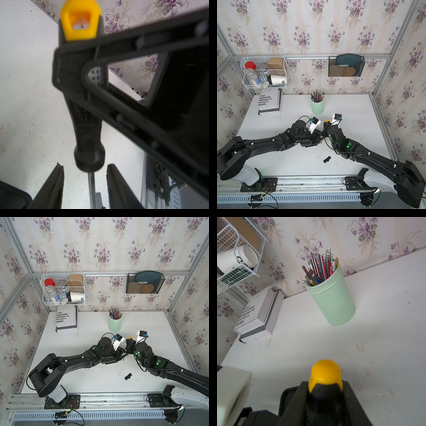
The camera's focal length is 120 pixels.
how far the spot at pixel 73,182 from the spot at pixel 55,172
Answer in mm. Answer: About 165 millimetres.
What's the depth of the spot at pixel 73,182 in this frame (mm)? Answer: About 214 millimetres.
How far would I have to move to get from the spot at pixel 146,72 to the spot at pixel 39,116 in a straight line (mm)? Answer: About 513 millimetres.
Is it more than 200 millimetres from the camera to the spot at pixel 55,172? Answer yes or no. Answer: No.
